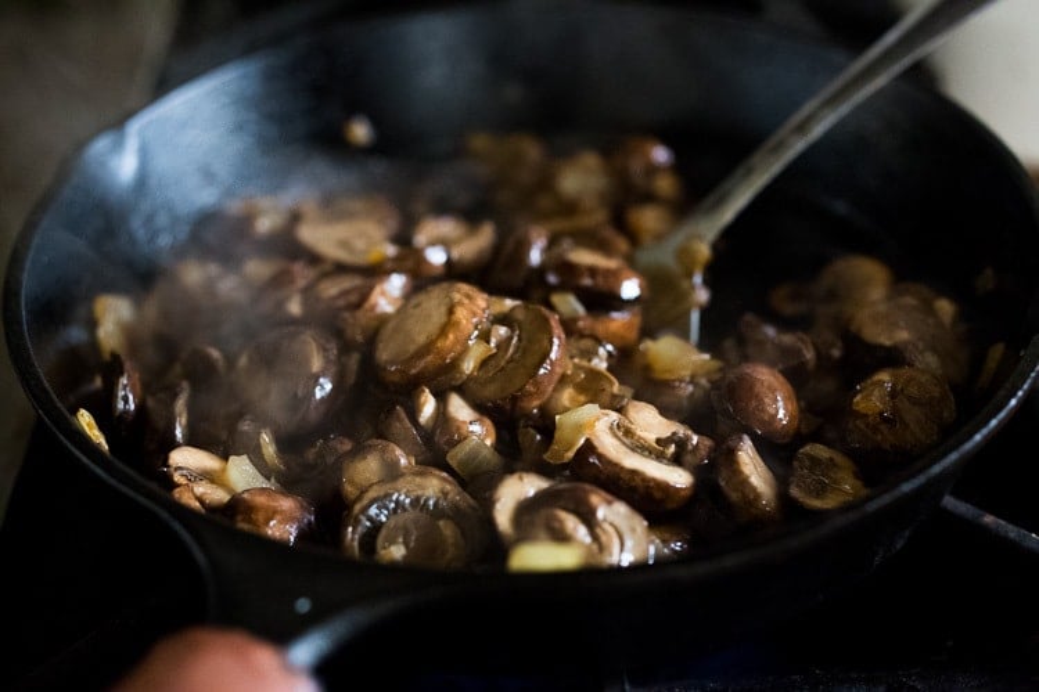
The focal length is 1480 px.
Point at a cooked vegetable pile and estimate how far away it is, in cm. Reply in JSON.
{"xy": [507, 375], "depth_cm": 36.0}
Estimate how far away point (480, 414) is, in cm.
36.0
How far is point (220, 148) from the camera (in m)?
0.484
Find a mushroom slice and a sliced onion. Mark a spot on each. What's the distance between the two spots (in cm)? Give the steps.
Mushroom slice: pixel (407, 526), depth ≈ 32.7 cm
Sliced onion: pixel (571, 432), depth ≈ 34.5 cm
Difference across the image ≈ 4.2 cm
Depth difference = 34.5 - 32.7 = 1.8 cm
Distance = sqrt(difference across the image^2 + depth difference^2) = sqrt(4.2^2 + 1.8^2) = 4.6 cm
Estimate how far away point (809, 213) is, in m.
0.477
